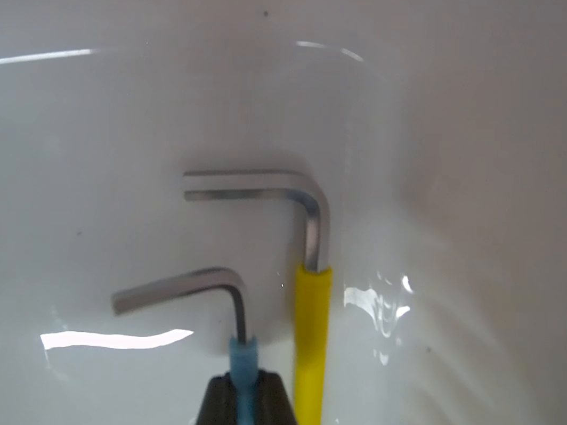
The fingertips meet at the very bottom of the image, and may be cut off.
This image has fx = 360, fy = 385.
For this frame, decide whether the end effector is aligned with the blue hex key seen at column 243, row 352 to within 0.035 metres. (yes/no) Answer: yes
